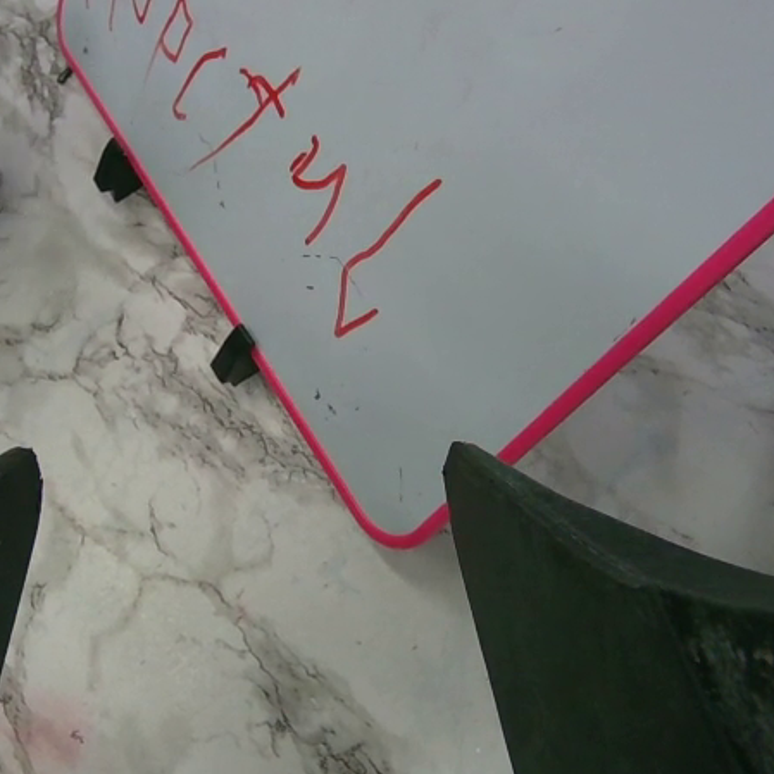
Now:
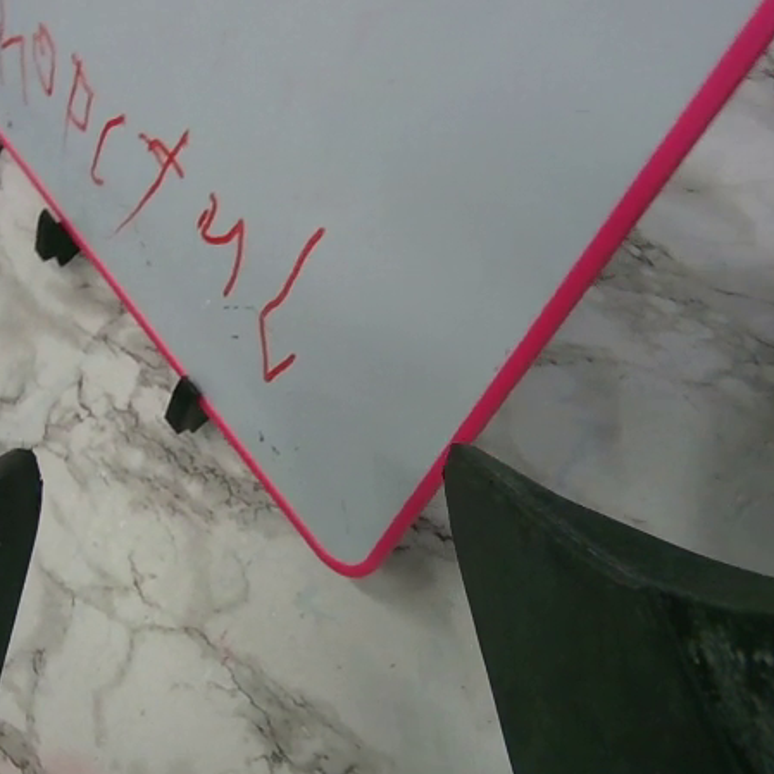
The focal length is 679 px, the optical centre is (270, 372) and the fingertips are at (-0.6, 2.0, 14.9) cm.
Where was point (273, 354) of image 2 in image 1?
[351, 308]
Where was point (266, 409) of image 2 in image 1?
[329, 365]
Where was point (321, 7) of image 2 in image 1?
out of view
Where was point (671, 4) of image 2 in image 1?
out of view
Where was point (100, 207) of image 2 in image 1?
[177, 142]
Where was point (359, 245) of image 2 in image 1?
[478, 201]
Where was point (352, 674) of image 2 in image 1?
[371, 651]
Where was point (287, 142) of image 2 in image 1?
[415, 87]
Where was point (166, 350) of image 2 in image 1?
[223, 297]
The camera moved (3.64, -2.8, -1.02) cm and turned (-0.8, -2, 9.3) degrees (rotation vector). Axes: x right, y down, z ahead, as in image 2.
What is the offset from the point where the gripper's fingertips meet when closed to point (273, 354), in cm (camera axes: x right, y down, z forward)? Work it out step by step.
Same point in image 1: (351, 308)
Lens distortion: small
With the camera's turn undone = (351, 308) rotated by (0.8, 2, -9.3) degrees = (363, 284)
Shift in x = 363 - 273 = 90 px
Pixels from centre = 363 - 270 = 93 px
Depth = (focal length * move right - pixels from centre * move ahead) / shift = (679 * 3.64 - 93 * (-1.02)) / 90 = (2471.56 - (-94.86)) / 90 = 2566.42 / 90 = 28.5 cm
Right of the camera = (x - centre x) * depth / focal length = (273 - 270) * 28.5 / 679 = 0.1 cm
Down from the camera = (y - centre y) * depth / focal length = (354 - 372) * 28.5 / 679 = -0.8 cm
From the fingertips = (right, down, depth) - fingertips = (0.1, -0.8, 28.5) - (-0.6, 2.0, 14.9) = (0.7, -2.8, 13.6) cm
Between the fingers? no
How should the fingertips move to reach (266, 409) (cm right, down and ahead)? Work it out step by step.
Same point in image 1: (329, 365)
Lens distortion: small
With the camera's turn undone = (329, 365) rotated by (0.8, 2, -9.3) degrees = (350, 344)
Shift in x = 350 - 266 = 84 px
Pixels from centre = 350 - 270 = 80 px
Depth = (focal length * move right - pixels from centre * move ahead) / shift = (679 * 3.64 - 80 * (-1.02)) / 84 = (2471.56 - (-81.6)) / 84 = 2553.16 / 84 = 30.4 cm
Right of the camera = (x - centre x) * depth / focal length = (266 - 270) * 30.4 / 679 = -0.2 cm
Down from the camera = (y - centre y) * depth / focal length = (409 - 372) * 30.4 / 679 = 1.7 cm
From the fingertips = (right, down, depth) - fingertips = (-0.2, 1.7, 30.4) - (-0.6, 2.0, 14.9) = (0.4, -0.3, 15.5) cm
Between the fingers? no
